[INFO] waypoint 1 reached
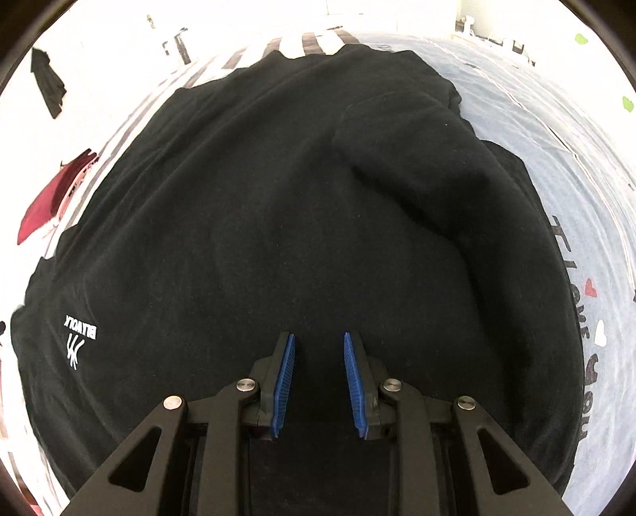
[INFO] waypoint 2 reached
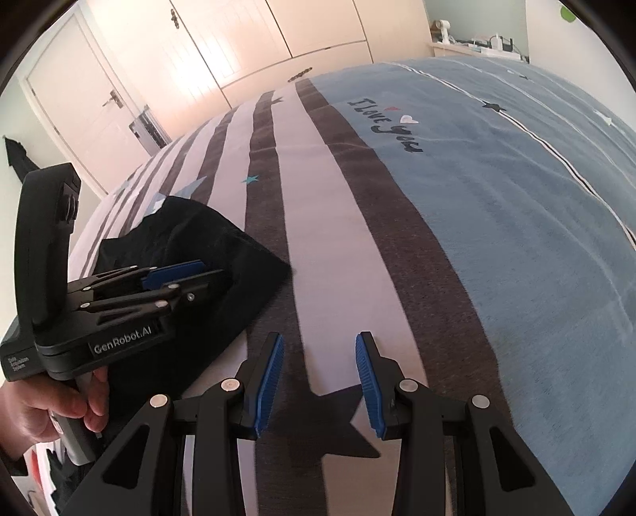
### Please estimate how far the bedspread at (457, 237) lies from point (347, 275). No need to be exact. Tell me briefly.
8cm

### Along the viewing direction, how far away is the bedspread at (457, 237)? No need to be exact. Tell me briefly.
Looks like 14cm.

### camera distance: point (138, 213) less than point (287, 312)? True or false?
False.

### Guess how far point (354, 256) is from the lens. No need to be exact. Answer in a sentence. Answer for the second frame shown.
The camera is 16cm from point (354, 256).

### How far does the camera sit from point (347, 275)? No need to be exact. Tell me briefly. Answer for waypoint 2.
Roughly 15cm.

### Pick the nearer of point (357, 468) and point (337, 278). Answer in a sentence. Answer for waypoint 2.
Point (357, 468) is closest.

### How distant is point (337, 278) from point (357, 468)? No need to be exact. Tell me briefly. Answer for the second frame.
Close to 11cm.

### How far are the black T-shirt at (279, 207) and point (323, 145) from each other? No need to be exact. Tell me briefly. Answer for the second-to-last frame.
Roughly 7cm.

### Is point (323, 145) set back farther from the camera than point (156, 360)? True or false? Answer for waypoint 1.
True.

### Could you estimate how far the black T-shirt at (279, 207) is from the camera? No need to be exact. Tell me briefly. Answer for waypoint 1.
About 16cm.

